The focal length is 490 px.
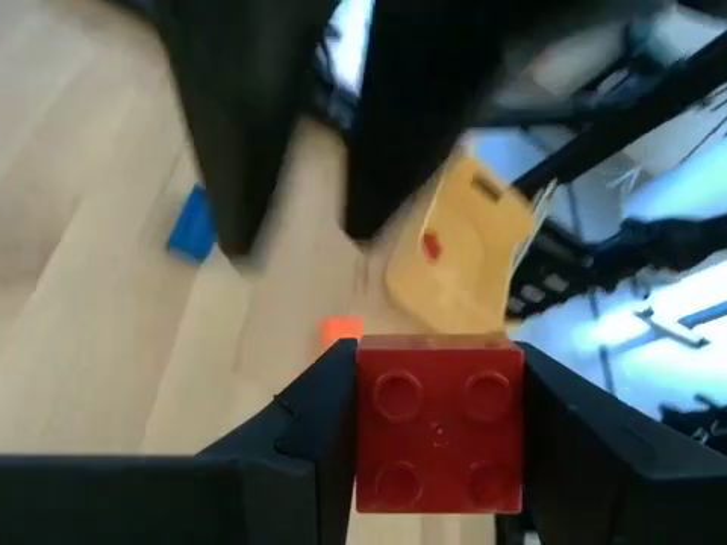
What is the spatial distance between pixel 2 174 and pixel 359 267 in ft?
0.978

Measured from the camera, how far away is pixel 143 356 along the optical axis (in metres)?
0.349

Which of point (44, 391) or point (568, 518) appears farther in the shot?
point (44, 391)

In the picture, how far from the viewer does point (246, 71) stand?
0.258ft

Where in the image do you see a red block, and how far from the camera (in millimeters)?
(439, 421), 91 millimeters

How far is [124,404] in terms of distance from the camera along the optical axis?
0.330 meters

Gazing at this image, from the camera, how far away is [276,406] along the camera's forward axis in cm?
7.3

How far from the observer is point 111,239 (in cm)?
37.3

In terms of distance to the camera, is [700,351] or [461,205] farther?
[700,351]

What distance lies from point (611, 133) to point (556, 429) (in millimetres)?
598

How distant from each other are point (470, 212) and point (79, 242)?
16.90 inches

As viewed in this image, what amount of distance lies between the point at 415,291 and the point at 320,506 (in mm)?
421

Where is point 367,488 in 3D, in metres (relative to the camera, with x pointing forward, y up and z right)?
(0.093, -0.041, 0.001)

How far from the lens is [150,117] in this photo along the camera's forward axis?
44.0 cm

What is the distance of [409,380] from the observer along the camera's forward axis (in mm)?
91

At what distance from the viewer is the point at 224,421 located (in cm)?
36.2

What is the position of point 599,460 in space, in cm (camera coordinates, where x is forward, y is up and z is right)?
(6.1, -2.4, 3.0)

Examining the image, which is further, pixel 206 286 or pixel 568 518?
pixel 206 286
